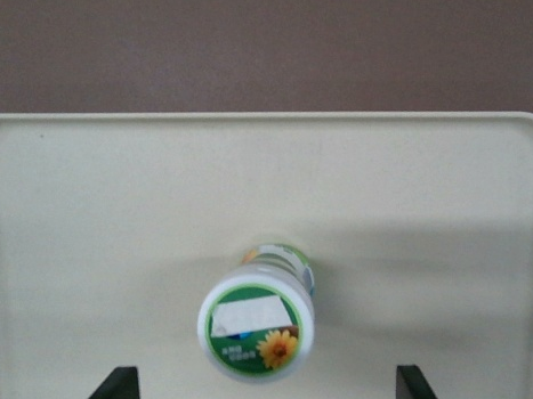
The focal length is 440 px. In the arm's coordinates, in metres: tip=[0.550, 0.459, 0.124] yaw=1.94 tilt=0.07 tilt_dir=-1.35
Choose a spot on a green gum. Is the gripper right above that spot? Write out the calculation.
Green gum: pixel (257, 330)
Spot straight below the gripper: (284, 320)
Offset right in the image: about -0.012 m
Offset up in the image: about -0.004 m
Image right, in the arm's axes = (cos(yaw), sin(yaw)) = (cos(1.94), sin(1.94)) = (-0.361, 0.933)
Image up, in the arm's axes = (-sin(yaw), cos(yaw)) = (-0.933, -0.361)
Move = offset right * image right + offset up * image up = -0.012 * (-0.361, 0.933) + (-0.004) * (-0.933, -0.361) = (0.008, -0.010) m
Goal = tip + move = (0.550, 0.459) + (0.008, -0.010) = (0.558, 0.449) m
Length of the move = sqrt(0.008^2 + (-0.010)^2) = 0.013 m
Lined up (within 0.02 m)? 0.013 < 0.02, so yes
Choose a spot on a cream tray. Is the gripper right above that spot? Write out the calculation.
Cream tray: pixel (429, 208)
Spot straight below the gripper: (284, 320)
Offset right in the image: about 0.084 m
Offset up in the image: about 0.043 m
Image right, in the arm's axes = (cos(yaw), sin(yaw)) = (cos(1.94), sin(1.94)) = (-0.361, 0.933)
Image up, in the arm's axes = (-sin(yaw), cos(yaw)) = (-0.933, -0.361)
Move = offset right * image right + offset up * image up = 0.084 * (-0.361, 0.933) + 0.043 * (-0.933, -0.361) = (-0.070, 0.063) m
Goal = tip + move = (0.550, 0.459) + (-0.070, 0.063) = (0.480, 0.522) m
Length of the move = sqrt((-0.070)^2 + 0.063^2) = 0.094 m
Lined up (within 0.02 m)? 0.094 >= 0.02, so no
